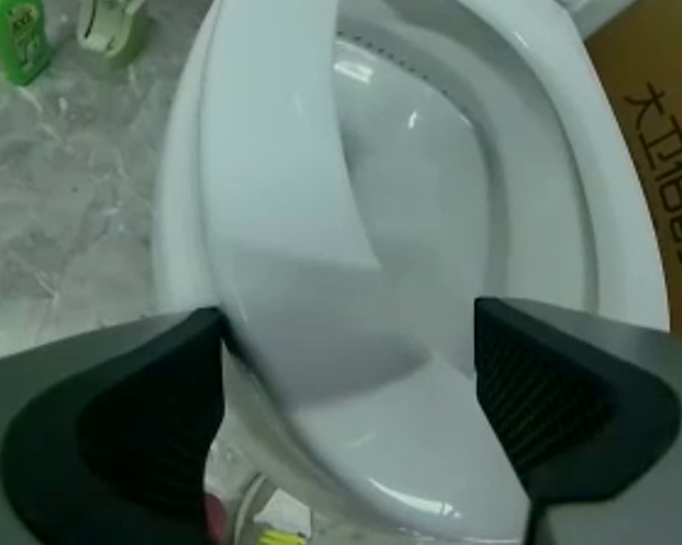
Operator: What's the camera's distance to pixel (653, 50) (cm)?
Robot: around 48.4 centimeters
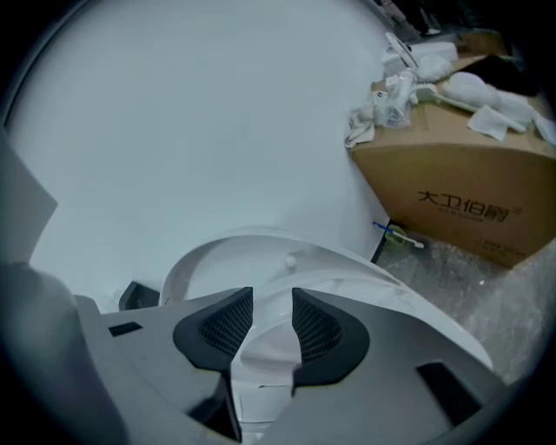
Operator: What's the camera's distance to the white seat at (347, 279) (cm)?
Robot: around 25.5 centimeters
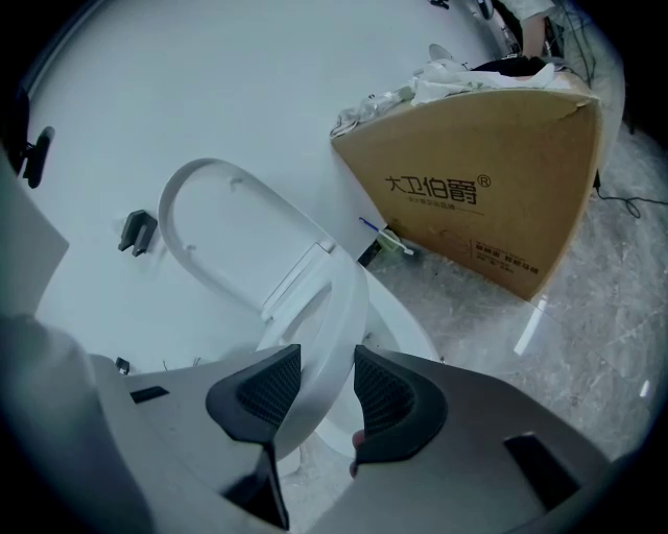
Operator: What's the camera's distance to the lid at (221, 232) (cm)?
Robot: around 42.3 centimeters
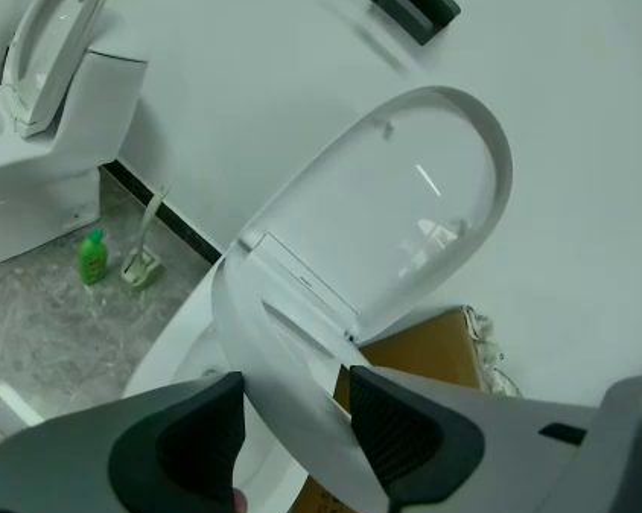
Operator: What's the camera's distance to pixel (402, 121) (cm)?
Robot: around 37.9 centimeters
